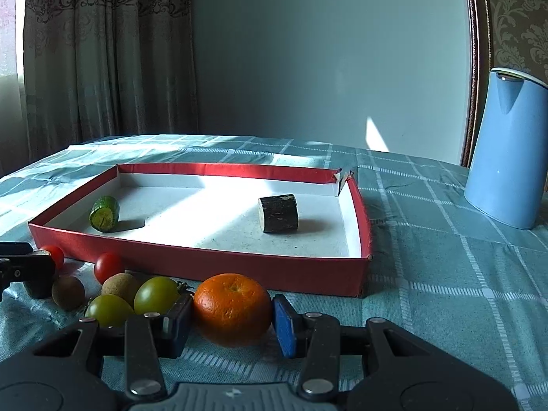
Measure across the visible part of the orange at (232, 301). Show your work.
True size ≈ 3.5 cm
Edge pixels: (232, 273), (232, 347)
Size in pixels = 347 - 273 = 74 px
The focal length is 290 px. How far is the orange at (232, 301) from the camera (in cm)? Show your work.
Distance = focal length × true size / size in pixels = 290 × 3.5 / 74 = 13.7 cm
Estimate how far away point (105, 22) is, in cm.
83.5
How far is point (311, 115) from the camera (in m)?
1.089
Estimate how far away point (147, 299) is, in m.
0.172
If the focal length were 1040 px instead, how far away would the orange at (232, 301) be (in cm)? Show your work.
Distance = focal length × true size / size in pixels = 1040 × 3.5 / 74 = 49.2 cm
